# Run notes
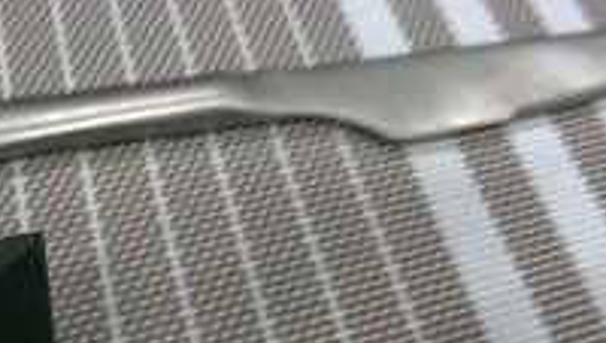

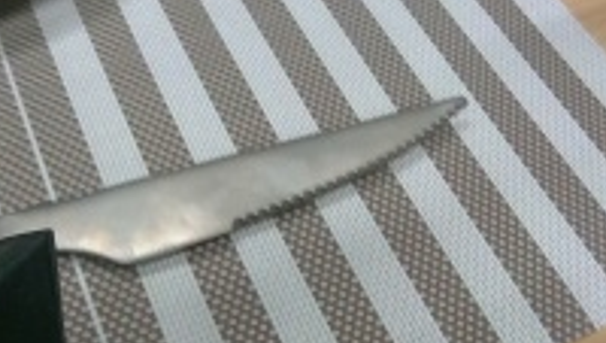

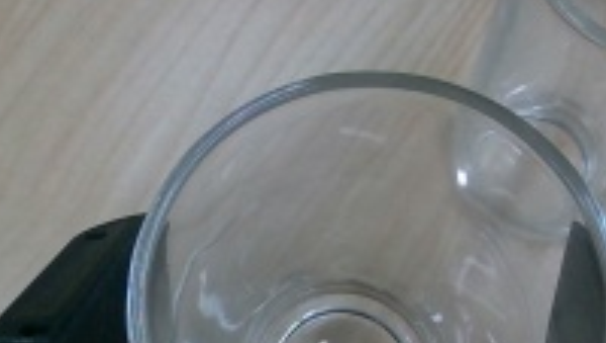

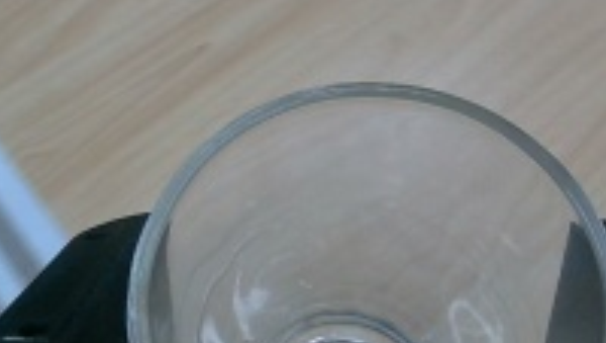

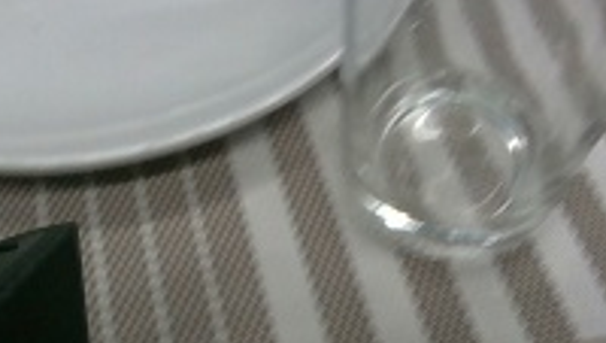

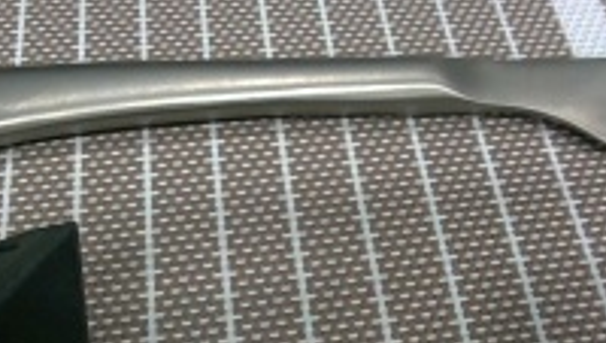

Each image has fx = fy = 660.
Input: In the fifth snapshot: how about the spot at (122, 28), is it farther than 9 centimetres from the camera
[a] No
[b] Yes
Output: b
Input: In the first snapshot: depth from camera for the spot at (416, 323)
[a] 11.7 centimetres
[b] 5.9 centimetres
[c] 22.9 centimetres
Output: a
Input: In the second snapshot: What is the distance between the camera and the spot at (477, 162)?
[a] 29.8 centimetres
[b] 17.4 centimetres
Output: b
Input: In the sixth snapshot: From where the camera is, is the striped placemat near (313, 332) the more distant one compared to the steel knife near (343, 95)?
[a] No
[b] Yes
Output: a
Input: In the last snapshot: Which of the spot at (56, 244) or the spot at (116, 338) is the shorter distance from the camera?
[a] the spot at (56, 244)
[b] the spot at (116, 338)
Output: a
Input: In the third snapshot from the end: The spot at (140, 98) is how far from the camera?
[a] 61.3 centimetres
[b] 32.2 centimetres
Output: b
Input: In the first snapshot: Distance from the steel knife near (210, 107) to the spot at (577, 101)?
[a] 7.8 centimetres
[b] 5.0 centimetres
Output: a
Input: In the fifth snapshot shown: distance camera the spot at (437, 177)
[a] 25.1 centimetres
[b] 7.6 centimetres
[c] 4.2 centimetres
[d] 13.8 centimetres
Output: d
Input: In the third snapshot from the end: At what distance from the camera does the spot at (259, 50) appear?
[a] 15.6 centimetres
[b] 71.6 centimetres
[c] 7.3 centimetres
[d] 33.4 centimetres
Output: d
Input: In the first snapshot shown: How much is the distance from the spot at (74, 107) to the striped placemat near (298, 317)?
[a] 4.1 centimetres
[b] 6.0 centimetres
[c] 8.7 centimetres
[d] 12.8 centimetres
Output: b
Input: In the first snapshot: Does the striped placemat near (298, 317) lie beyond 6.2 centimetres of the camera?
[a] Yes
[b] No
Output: a
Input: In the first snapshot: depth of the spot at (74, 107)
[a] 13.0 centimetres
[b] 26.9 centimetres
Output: a
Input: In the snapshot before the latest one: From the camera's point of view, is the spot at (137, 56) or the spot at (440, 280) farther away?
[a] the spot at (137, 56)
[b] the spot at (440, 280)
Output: a
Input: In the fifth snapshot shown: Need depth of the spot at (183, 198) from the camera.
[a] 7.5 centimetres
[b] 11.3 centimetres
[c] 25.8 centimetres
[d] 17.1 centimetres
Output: d
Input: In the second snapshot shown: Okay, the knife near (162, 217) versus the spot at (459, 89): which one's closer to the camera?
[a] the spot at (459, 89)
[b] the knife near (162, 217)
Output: b
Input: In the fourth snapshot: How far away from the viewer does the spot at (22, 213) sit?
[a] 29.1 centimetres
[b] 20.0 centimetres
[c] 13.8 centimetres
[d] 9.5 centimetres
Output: a
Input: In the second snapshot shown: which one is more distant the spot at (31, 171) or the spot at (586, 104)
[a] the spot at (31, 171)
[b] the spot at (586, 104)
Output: b
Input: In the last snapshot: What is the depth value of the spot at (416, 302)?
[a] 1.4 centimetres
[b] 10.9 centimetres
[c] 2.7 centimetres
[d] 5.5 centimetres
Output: b
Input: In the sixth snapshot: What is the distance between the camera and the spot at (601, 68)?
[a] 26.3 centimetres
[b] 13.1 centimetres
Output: b
